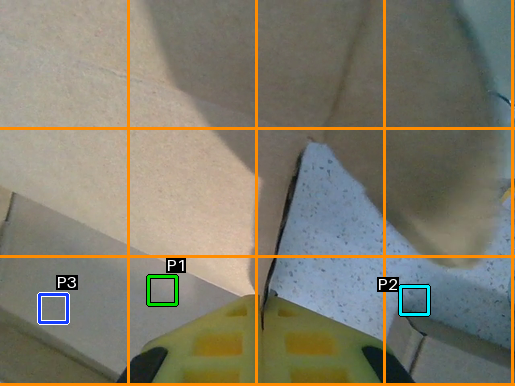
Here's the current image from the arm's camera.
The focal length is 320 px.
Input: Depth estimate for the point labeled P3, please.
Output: 314mm
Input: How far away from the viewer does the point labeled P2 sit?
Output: 260mm
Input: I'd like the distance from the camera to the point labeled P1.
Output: 289mm
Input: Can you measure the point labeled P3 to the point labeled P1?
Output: 124mm
